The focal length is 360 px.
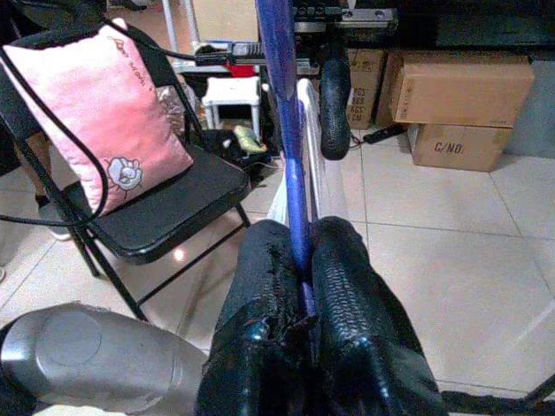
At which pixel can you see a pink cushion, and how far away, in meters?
(104, 109), 0.790 meters

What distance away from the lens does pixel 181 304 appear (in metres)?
1.08

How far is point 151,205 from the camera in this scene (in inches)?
34.13

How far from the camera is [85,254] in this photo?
108.8 centimetres

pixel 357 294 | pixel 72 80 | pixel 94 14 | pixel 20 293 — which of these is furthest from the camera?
pixel 20 293

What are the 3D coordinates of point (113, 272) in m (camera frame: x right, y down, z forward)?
(-0.413, 0.162, 0.899)

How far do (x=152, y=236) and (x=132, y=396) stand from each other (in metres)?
0.50

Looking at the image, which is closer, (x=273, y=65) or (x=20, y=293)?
(x=273, y=65)

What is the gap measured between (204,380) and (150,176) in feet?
2.88

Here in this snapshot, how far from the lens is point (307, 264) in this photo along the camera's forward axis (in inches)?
3.06

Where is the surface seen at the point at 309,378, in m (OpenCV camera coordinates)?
(0.006, 0.030, 0.063)

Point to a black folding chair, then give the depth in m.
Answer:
(165,206), 0.863 m

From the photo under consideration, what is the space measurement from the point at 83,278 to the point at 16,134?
583 millimetres

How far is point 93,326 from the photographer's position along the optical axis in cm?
32.0

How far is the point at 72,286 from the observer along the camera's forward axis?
1.16 m

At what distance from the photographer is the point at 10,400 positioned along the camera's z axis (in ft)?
0.88

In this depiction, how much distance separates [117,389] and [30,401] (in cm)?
6.5

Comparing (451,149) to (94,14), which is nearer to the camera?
(94,14)

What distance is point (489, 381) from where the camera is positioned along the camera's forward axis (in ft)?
2.92
